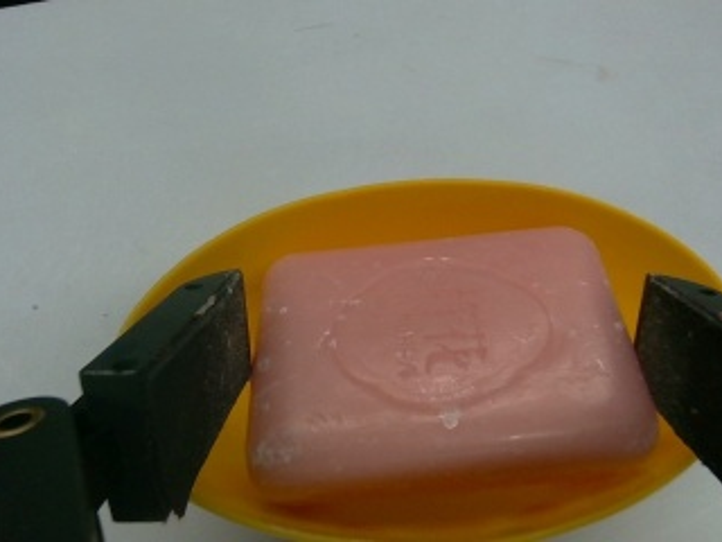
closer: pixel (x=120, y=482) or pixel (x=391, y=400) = pixel (x=120, y=482)
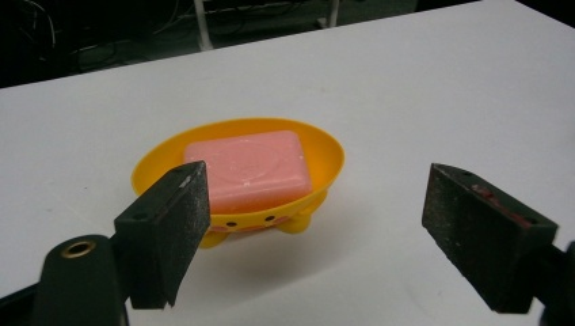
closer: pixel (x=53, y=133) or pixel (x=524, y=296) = pixel (x=524, y=296)
